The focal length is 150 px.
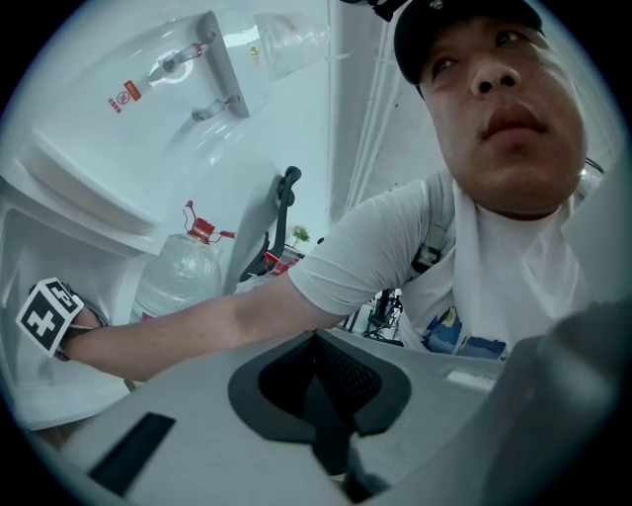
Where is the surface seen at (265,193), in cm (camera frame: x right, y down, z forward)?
(-34.2, -40.6, 94.8)

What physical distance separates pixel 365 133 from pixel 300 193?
158.3 cm

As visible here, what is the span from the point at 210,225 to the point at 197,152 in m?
0.234

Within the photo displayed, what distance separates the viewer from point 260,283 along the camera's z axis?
1.520 ft

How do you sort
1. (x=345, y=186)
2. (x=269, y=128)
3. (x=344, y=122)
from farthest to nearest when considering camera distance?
(x=345, y=186) → (x=344, y=122) → (x=269, y=128)

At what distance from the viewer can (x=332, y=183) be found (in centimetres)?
295.7

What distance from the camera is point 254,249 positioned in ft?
3.497

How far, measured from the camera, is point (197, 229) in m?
0.359

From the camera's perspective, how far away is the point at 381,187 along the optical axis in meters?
4.100

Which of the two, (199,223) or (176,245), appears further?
(199,223)

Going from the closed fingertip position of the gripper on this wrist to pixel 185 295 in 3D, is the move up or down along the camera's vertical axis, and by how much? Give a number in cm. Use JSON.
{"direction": "down", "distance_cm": 5.2}

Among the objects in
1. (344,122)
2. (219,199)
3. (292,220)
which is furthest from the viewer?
(344,122)

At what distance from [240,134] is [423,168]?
13.666 ft

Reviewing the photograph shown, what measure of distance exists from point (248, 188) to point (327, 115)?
4.556 ft

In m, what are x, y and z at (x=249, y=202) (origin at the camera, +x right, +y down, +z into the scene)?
(-0.395, -0.303, 0.825)

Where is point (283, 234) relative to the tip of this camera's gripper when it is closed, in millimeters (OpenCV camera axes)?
(-170, -146, 644)

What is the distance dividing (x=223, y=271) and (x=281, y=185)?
69.2 centimetres

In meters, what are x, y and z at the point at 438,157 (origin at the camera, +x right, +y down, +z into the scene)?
(2.798, -2.158, 2.455)

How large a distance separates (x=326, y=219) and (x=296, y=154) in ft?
8.663

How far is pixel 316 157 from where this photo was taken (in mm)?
1577

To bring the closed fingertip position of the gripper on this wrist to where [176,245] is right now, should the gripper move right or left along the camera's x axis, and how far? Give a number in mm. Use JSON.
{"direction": "left", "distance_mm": 351}

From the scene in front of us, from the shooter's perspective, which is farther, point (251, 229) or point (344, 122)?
point (344, 122)

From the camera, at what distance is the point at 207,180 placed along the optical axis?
0.500 meters

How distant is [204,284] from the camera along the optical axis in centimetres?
33.7

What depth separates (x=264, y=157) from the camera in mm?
781

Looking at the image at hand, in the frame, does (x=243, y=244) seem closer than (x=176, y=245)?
No

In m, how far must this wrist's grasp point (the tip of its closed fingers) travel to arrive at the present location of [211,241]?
0.436
